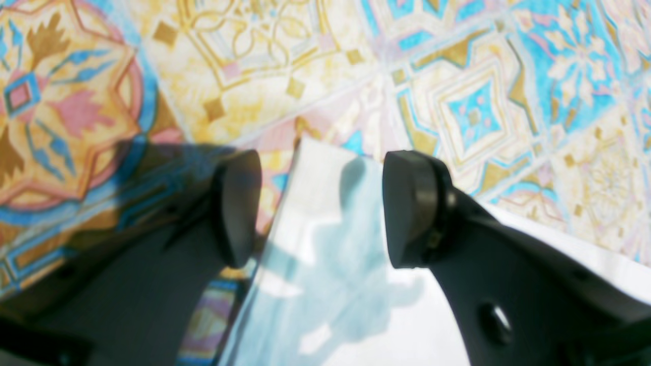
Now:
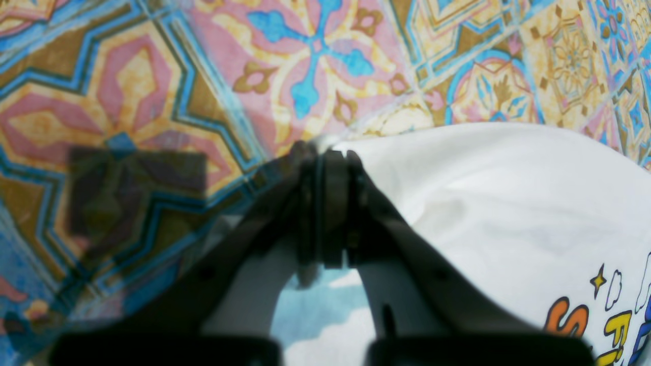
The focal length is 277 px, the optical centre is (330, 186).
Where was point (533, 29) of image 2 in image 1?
[567, 157]
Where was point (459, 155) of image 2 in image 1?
hidden
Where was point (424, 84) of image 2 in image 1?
hidden
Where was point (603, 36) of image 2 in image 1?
[645, 148]
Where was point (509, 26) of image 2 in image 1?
[539, 157]
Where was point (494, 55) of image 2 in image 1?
[521, 187]
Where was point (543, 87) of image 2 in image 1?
[577, 214]
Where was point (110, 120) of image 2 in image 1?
hidden
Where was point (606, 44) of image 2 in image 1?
[647, 157]
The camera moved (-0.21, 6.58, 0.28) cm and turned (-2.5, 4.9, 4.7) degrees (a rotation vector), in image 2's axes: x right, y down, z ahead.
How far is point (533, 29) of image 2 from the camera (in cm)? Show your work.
Match in image 1: (567, 157)
Lens distortion: small
Corrected for the turn = (567, 157) rotated by (2.5, -4.9, -4.7) degrees = (527, 130)
Disparity in y = 130 - 29 = 101 px
Pixels from centre = 130 - 186 = -56 px
Depth = (focal length * move down - pixels from centre * move ahead) / disparity = (277 * 6.58 - (-56) * 0.28) / 101 = (1822.66 - (-15.68)) / 101 = 1838.34 / 101 = 18.2 cm
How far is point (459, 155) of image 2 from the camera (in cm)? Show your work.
Match in image 1: hidden, so can't triangulate
Depth: about 15.0 cm
